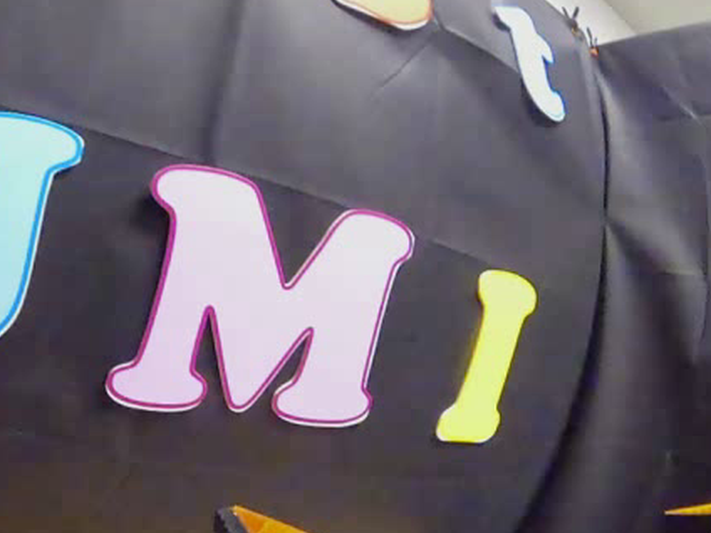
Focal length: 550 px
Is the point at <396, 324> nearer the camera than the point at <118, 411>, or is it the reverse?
point at <118, 411>
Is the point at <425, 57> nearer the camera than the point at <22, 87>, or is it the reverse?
point at <22, 87>
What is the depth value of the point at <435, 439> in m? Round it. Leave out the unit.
0.81
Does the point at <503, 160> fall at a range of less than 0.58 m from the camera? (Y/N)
N
